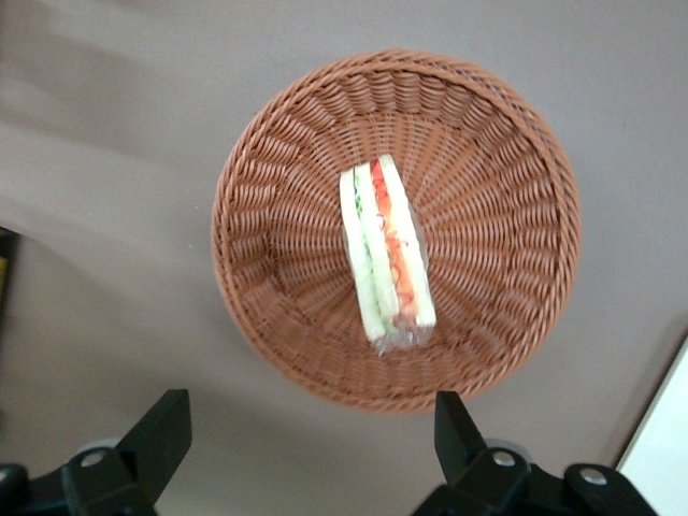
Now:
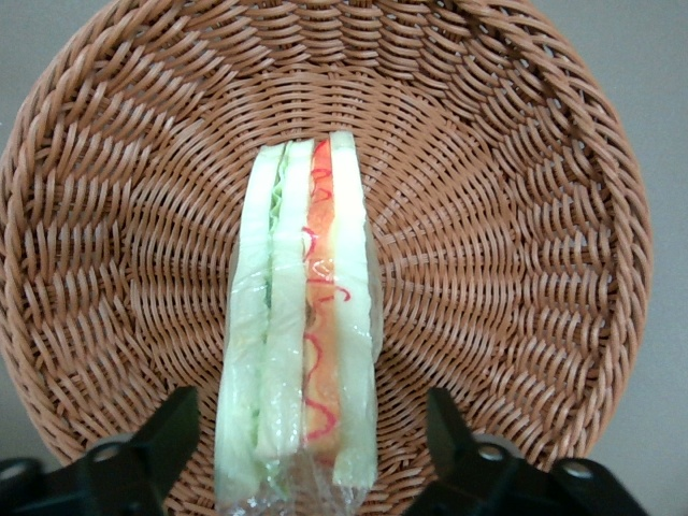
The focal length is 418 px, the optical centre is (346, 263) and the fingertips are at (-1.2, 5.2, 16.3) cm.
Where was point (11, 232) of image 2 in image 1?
[225, 247]
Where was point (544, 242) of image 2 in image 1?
[519, 192]
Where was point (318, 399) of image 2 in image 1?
[403, 291]
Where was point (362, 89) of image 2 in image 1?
[390, 124]
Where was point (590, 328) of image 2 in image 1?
[552, 236]
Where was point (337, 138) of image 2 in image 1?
[383, 159]
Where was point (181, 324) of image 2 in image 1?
[312, 283]
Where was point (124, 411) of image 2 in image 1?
[292, 337]
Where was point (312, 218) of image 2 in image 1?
[380, 208]
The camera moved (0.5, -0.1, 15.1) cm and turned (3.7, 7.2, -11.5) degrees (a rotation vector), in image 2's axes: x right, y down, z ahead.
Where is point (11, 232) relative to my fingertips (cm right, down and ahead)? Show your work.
Match in image 1: (225, 247)
Lens distortion: small
Without the rotation = (225, 247) rotated by (-3.7, -7.2, 11.5) degrees = (170, 243)
Parallax in x = 170 − 11 = 159 px
Pixels from centre = 170 − 346 = -176 px
Depth = (focal length × move right − pixels from centre × move ahead) / parallax = (418 × 0.5 − (-176) × 15.1) / 159 = (209 − (-2657.6)) / 159 = 2866.6 / 159 = 18.0 cm
Right of the camera ≈ -14.6 cm
Down from the camera ≈ -1.3 cm
Offset = (right, down, depth) − fingertips = (-14.6, -1.3, 18.0) − (-1.2, 5.2, 16.3) = (-13.4, -6.5, 1.7) cm
Would the fingertips close on that exact spot? no
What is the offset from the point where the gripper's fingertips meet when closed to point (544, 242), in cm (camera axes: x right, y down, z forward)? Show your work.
Match in image 1: (519, 192)
Lens distortion: small
Without the rotation = (519, 192) rotated by (-3.7, -7.2, 11.5) degrees = (467, 251)
Parallax in x = 467 − 544 = -77 px
Pixels from centre = 467 − 346 = 121 px
Depth = (focal length × move right − pixels from centre × move ahead) / parallax = (418 × 0.5 − 121 × 15.1) / (-77) = (209 − 1827.1) / (-77) = -1618.1 / (-77) = 21.0 cm
Right of the camera = (x − centre x) × depth / focal length = (544 − 346) × 21.0 / 418 = 9.9 cm
Down from the camera = (y − centre y) × depth / focal length = (242 − 263) × 21.0 / 418 = -1.1 cm
Offset = (right, down, depth) − fingertips = (9.9, -1.1, 21.0) − (-1.2, 5.2, 16.3) = (11.1, -6.3, 4.7) cm
Would the fingertips close on that exact spot? no
